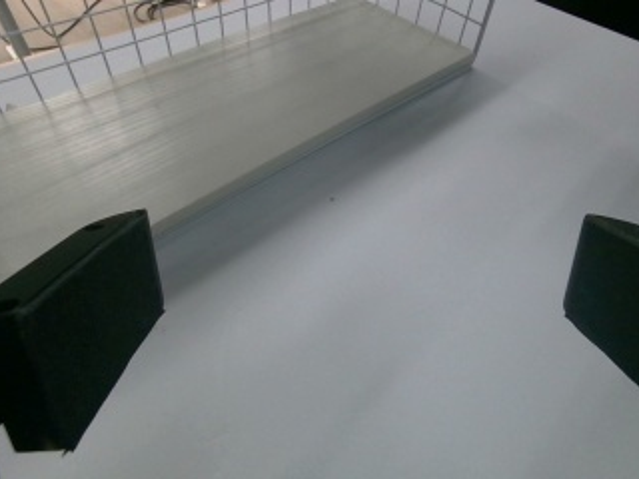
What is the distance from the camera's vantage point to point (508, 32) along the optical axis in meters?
0.443

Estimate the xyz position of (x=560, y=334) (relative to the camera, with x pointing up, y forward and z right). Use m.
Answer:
(-0.050, 0.221, 0.126)

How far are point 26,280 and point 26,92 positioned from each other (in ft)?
1.074

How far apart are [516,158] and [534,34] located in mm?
217

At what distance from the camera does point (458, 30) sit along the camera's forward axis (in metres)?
0.436

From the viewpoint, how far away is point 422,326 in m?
0.221

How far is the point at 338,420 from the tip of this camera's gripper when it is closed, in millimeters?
110

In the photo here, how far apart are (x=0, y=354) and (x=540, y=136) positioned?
1.184ft

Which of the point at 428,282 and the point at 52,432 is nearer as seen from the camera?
the point at 52,432

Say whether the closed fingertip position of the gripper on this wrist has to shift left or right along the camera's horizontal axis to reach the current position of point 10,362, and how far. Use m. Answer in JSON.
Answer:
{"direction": "left", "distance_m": 0.056}

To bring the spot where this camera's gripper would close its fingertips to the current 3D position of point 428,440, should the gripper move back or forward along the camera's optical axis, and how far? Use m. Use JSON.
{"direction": "forward", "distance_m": 0.074}

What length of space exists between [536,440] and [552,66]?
355 millimetres

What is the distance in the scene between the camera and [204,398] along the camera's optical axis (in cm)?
19.3

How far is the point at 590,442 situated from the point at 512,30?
412mm

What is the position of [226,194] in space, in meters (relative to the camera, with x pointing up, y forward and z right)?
(0.027, 0.262, -0.055)

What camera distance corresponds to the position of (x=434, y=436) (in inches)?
7.35

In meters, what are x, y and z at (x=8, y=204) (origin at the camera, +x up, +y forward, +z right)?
(0.019, 0.241, -0.170)

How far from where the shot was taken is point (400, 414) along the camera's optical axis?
0.629 feet

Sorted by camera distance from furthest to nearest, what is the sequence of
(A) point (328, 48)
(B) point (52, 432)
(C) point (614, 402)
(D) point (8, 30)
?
(D) point (8, 30), (A) point (328, 48), (C) point (614, 402), (B) point (52, 432)

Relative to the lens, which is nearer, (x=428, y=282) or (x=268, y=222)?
(x=428, y=282)

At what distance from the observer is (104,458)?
176 mm

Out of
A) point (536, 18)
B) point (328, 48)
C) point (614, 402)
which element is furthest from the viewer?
point (536, 18)

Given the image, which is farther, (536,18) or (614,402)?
(536,18)

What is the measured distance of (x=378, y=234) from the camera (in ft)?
0.850

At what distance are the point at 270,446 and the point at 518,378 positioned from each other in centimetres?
12.0

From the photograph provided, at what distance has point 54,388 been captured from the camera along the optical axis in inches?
2.52

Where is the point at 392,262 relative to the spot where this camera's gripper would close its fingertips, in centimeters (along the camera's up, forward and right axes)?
(-1.1, 13.5, 2.8)
